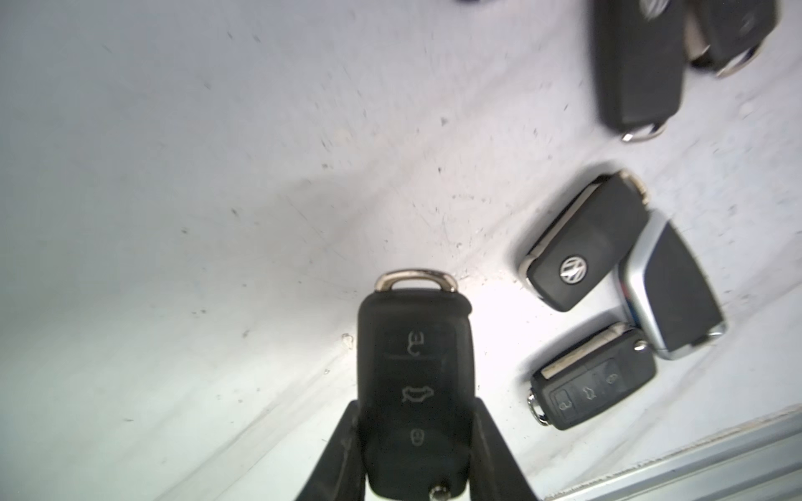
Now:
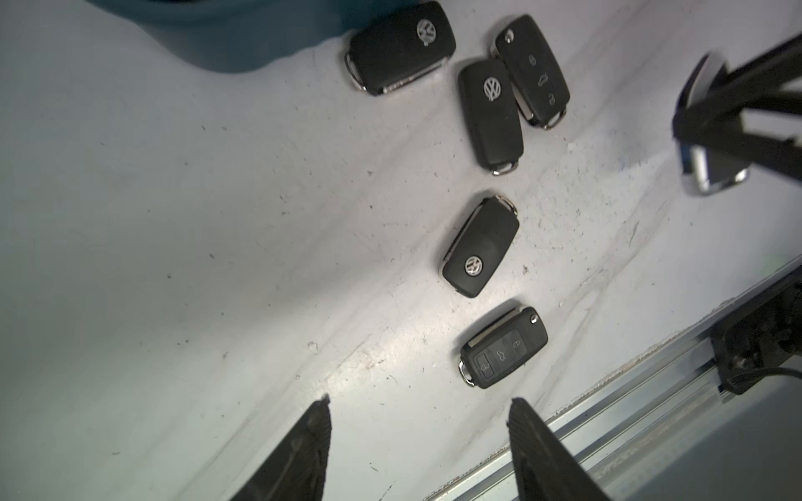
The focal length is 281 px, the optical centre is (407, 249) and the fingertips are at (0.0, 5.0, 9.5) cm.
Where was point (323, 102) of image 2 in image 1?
[392, 9]
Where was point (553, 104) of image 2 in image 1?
[745, 34]
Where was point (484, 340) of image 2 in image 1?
[567, 371]
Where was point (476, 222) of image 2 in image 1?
[587, 207]
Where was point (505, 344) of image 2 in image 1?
[596, 378]
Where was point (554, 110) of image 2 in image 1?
[742, 45]
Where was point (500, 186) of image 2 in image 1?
[626, 159]
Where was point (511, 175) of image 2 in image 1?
[646, 145]
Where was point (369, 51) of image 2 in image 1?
out of view
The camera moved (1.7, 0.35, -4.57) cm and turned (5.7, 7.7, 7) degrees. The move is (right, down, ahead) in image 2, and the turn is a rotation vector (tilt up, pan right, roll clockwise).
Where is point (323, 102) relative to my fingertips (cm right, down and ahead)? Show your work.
In image 1: (392, 9)
Lens distortion: small
With the camera's turn undone = (392, 9) rotated by (-5.7, -7.7, -7) degrees = (330, 55)
Shift in y = 55 - 102 = -47 px
Pixels from centre = 55 - 249 = -194 px
Depth = (focal length · move down - pixels from centre · move ahead) / shift = (281 · 0.35 - (-194) · (-4.57)) / (-47) = (98.35 - 886.58) / (-47) = -788.23 / (-47) = 16.8 cm
Right of the camera ≈ -5.0 cm
Down from the camera ≈ -8.3 cm
Offset = (right, down, depth) - fingertips = (-5.0, -8.3, 16.8) - (0.0, 5.0, 9.5) = (-5.0, -13.3, 7.3) cm
Is that point where the fingertips would close? no
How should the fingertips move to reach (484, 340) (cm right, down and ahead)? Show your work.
In image 1: (567, 371)
Lens distortion: small
With the camera's turn undone = (567, 371) rotated by (-5.7, -7.7, -7) degrees = (541, 378)
Shift in x = 541 - 484 = 57 px
Pixels from centre = 541 - 407 = 134 px
Depth = (focal length · move right - pixels from centre · move ahead) / shift = (281 · 1.7 - 134 · (-4.57)) / 57 = (477.7 - (-612.38)) / 57 = 1090.08 / 57 = 19.1 cm
Right of the camera ≈ 5.3 cm
Down from the camera ≈ 5.8 cm
Offset = (right, down, depth) - fingertips = (5.3, 5.8, 19.1) - (0.0, 5.0, 9.5) = (5.3, 0.8, 9.6) cm
Is that point where the fingertips would close? no
